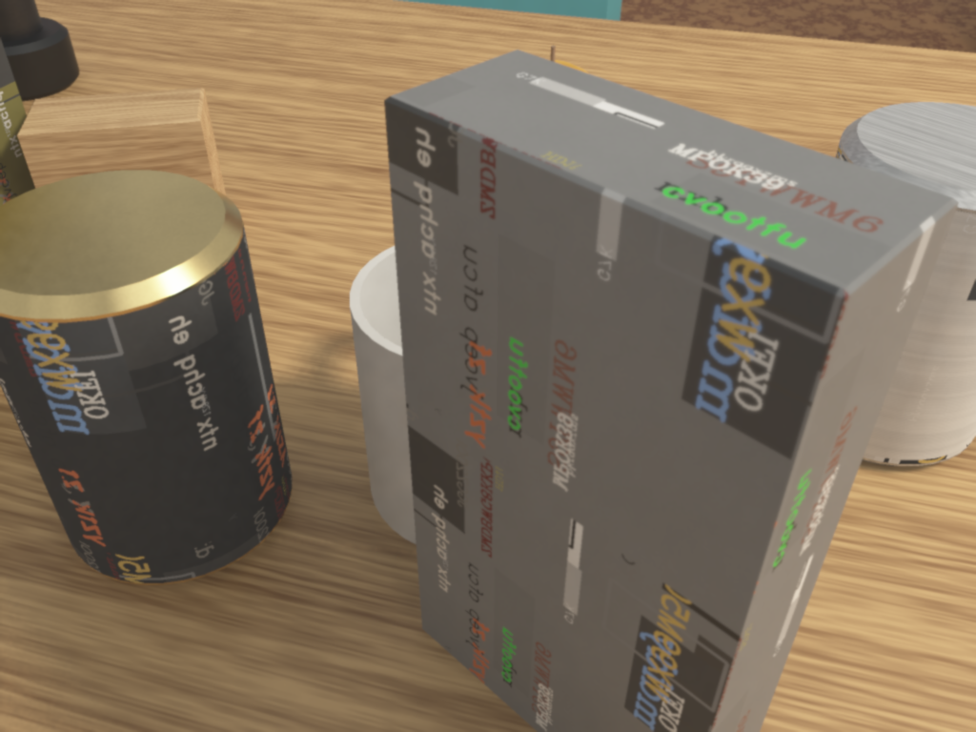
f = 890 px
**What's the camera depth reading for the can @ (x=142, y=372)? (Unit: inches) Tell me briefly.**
Roughly 9.0 inches from the viewpoint.

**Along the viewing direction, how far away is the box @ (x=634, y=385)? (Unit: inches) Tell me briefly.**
Depth: 6.0 inches.

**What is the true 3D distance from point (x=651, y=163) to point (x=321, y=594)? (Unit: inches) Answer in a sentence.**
It's about 7.4 inches.

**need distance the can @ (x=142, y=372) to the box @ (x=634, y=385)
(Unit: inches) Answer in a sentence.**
They're about 5.4 inches apart.

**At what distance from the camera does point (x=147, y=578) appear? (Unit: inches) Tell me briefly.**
Approximately 10.8 inches.

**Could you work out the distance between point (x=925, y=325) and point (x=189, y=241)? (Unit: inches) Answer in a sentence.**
They're about 8.8 inches apart.

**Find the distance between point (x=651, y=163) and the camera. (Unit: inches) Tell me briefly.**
Somewhere near 5.6 inches.

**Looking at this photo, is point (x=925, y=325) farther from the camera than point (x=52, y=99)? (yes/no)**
no

